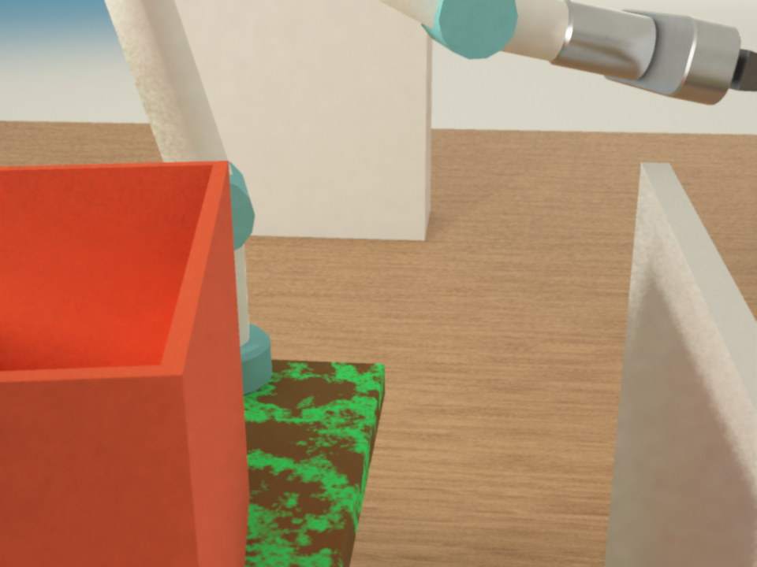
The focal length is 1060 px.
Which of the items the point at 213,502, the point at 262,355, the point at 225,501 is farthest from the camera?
the point at 262,355

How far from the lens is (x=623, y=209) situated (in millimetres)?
3748

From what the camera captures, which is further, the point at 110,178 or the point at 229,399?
the point at 110,178

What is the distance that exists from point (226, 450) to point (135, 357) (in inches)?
5.30

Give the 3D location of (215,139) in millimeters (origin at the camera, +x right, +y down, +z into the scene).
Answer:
(-113, -100, 735)

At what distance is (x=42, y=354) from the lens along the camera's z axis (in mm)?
615

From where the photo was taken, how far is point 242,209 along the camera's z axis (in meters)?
0.74

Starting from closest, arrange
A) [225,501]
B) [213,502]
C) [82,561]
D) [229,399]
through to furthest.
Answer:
[82,561] < [213,502] < [225,501] < [229,399]

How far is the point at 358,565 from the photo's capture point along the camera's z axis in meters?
1.89

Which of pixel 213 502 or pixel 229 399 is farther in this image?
pixel 229 399

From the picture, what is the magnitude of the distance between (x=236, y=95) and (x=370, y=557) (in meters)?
1.84

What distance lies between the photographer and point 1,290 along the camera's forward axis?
59.8 centimetres

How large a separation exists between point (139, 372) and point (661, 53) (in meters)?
0.54

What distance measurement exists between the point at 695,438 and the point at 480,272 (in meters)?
2.66

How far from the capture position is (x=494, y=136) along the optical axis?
15.434 ft

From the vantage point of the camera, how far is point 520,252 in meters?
3.35

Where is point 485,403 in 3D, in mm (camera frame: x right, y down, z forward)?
(247, 278, 2440)

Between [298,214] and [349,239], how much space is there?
18.6 centimetres

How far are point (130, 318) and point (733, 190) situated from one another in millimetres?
3655

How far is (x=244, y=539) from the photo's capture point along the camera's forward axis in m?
0.61

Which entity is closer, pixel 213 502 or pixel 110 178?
pixel 213 502

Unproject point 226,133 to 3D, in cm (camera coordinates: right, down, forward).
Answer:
(-48.6, -48.1, 338.1)

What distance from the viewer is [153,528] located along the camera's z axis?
1.209 feet
